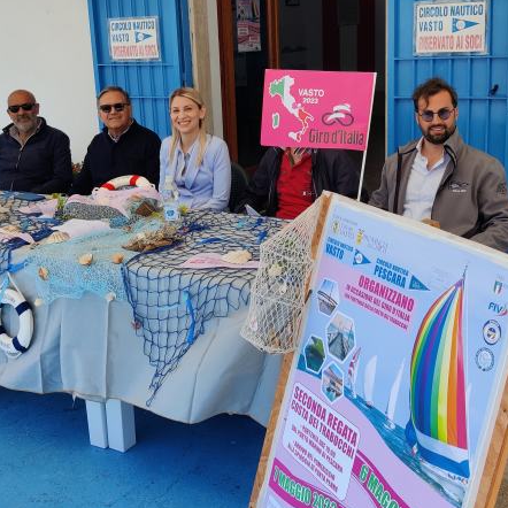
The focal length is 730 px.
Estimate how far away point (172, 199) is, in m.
3.021
